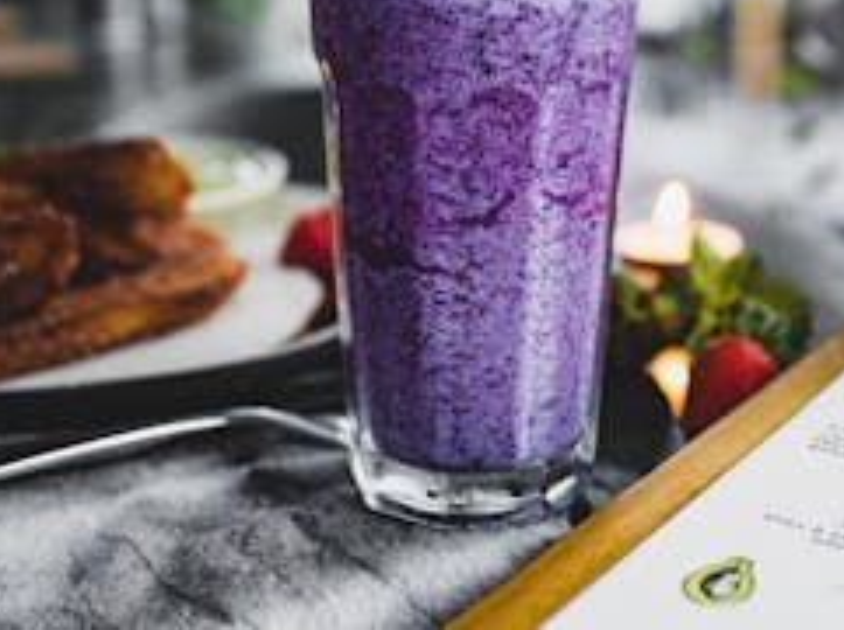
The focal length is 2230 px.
How long is the lit candle at (674, 232), as best you can tell? About 4 cm
Please report the distance between the lens and the fried pastry at (43, 327). About 64 cm
Who is nearer to the camera, the tall drinking glass at (474, 166) or the lit candle at (674, 232)? The tall drinking glass
